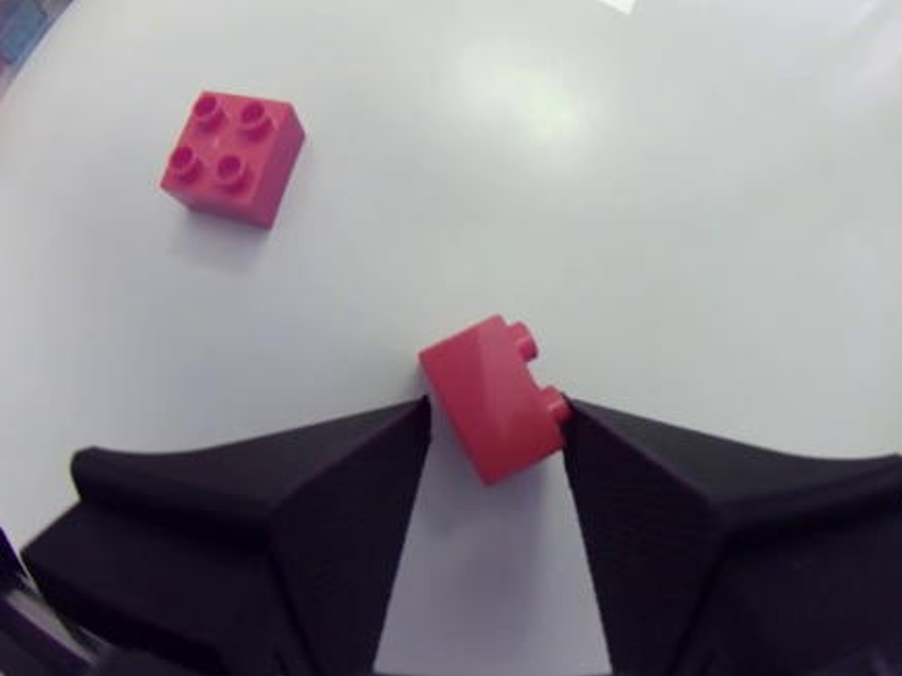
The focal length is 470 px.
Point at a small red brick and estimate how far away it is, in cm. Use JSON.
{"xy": [497, 397], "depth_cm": 9.7}
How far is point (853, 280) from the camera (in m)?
0.149
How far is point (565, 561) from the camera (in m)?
0.117
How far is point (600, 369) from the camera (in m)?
0.129
